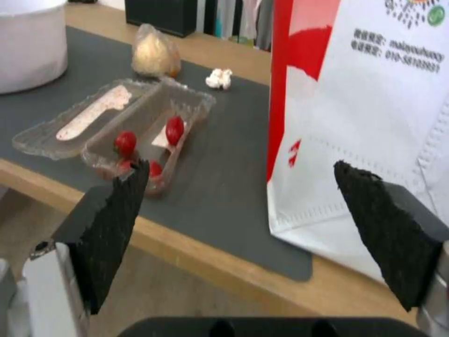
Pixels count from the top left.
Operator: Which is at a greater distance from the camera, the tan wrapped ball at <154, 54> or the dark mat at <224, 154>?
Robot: The more distant is the tan wrapped ball.
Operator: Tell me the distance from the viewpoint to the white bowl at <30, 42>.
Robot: It's about 34.1cm away.
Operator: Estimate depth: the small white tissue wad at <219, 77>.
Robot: Estimated at 48.8cm.
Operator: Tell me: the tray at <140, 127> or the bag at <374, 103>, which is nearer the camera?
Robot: That would be the bag.
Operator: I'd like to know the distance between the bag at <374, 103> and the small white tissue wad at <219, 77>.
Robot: 35.7cm or so.
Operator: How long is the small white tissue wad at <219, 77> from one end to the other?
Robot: close to 5.4cm
